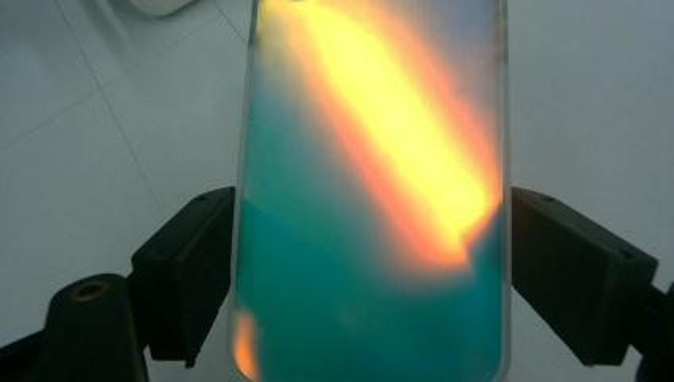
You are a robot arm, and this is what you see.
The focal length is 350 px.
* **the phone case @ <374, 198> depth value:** 8.4 centimetres
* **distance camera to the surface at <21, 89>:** 22.6 centimetres
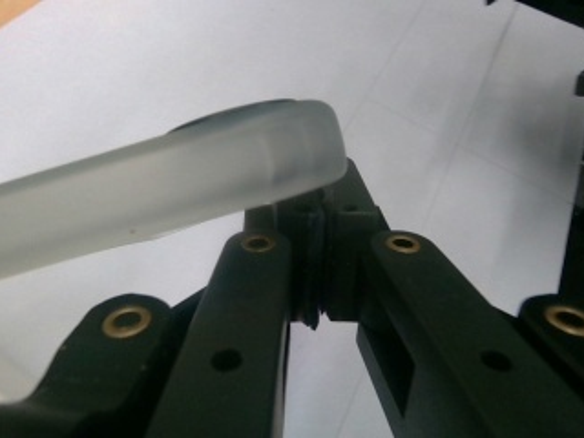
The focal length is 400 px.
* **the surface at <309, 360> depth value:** 25.0 centimetres
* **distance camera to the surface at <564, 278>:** 33.0 centimetres
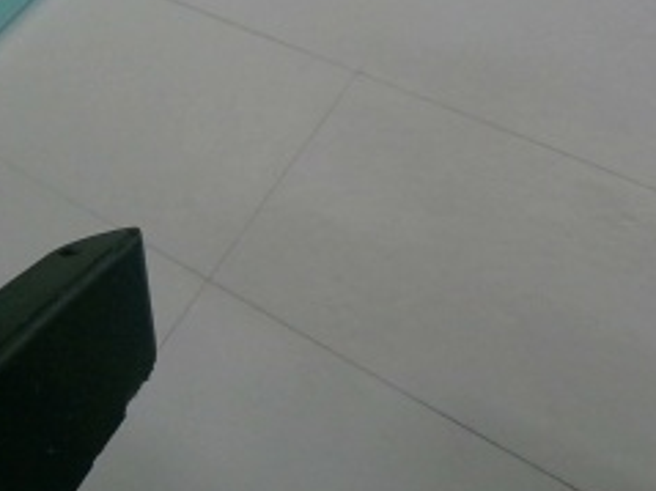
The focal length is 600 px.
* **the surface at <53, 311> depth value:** 7.1 centimetres
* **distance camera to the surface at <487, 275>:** 18.0 centimetres
